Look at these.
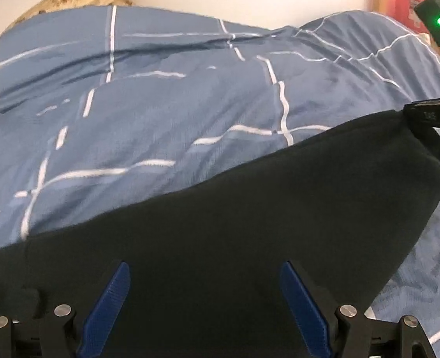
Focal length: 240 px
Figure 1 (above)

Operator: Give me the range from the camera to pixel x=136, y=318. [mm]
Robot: 120 mm
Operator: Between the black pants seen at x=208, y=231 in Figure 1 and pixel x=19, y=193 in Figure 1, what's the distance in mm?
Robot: 227 mm
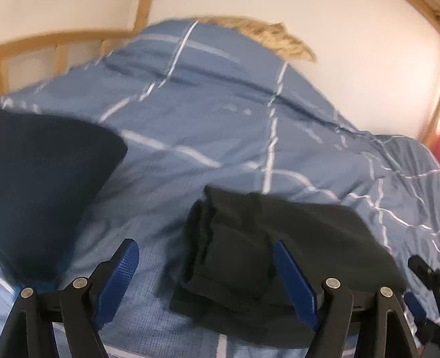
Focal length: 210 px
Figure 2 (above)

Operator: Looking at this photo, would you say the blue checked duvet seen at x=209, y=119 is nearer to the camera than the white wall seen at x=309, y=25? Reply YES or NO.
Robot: YES
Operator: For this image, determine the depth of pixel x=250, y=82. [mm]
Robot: 584 mm
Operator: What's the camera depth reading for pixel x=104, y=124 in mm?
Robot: 314 mm
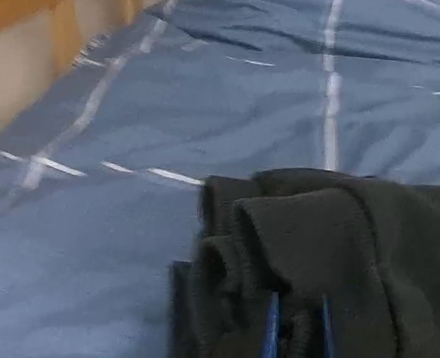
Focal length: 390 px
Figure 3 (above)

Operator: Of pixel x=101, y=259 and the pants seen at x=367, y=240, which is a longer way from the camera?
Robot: pixel x=101, y=259
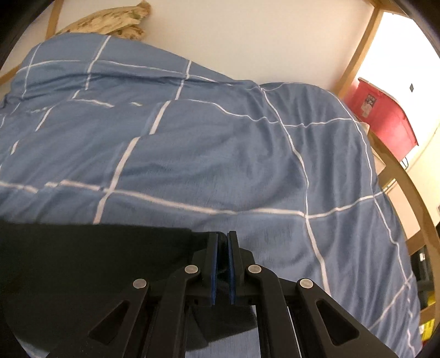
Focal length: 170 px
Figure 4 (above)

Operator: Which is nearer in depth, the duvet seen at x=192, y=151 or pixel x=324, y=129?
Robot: the duvet seen at x=192, y=151
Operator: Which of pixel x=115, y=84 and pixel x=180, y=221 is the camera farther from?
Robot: pixel x=115, y=84
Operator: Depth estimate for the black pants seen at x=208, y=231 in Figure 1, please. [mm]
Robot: 161 mm
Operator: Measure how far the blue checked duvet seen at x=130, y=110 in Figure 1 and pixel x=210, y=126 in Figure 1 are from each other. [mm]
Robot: 110 mm
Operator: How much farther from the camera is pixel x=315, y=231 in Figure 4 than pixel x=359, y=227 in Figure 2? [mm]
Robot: 45 mm
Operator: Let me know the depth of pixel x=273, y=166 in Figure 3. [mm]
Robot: 413 mm
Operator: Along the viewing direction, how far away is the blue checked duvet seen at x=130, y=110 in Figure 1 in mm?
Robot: 291 mm
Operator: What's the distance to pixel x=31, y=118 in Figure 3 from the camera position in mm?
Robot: 519 mm
